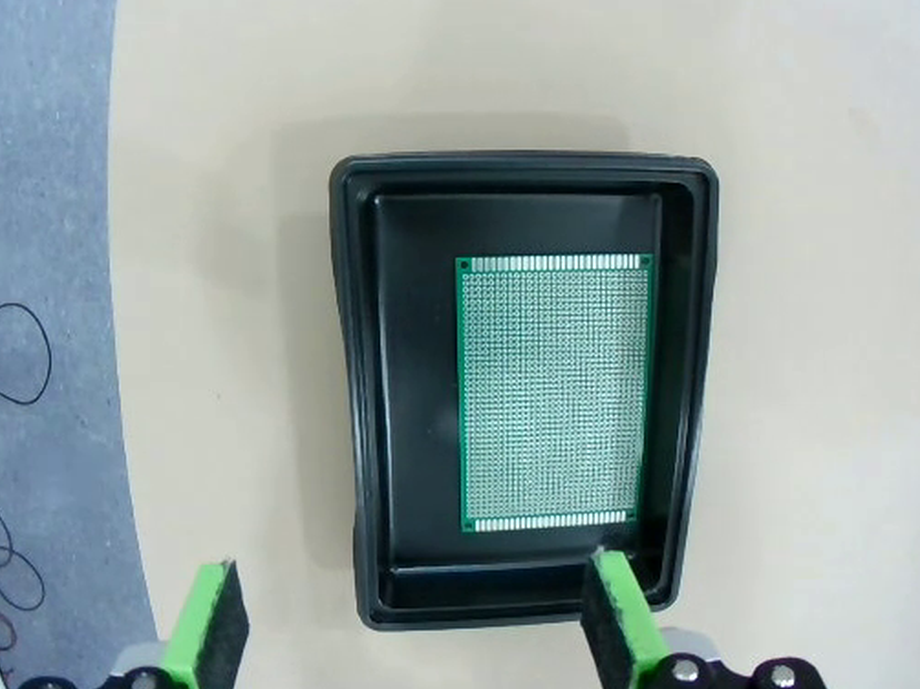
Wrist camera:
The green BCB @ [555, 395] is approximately 79 mm in width.
